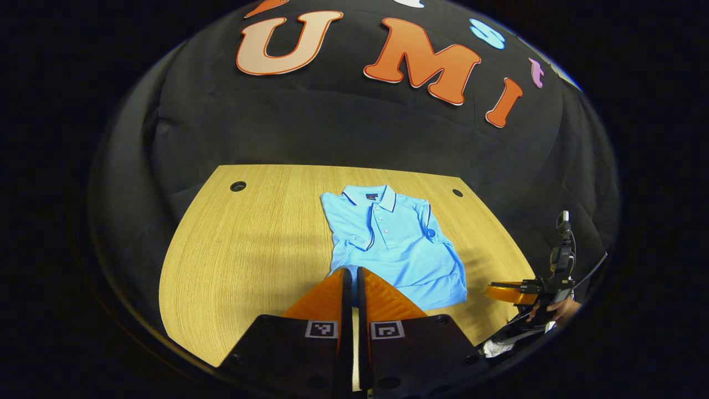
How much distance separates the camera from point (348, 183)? roughly 60.7 cm
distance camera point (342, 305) roughly 8.9 cm
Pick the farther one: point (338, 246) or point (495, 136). point (495, 136)
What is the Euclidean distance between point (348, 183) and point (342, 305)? roughly 53.9 cm
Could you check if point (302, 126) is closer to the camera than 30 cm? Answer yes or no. no
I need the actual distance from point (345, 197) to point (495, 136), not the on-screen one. roughly 74.7 cm
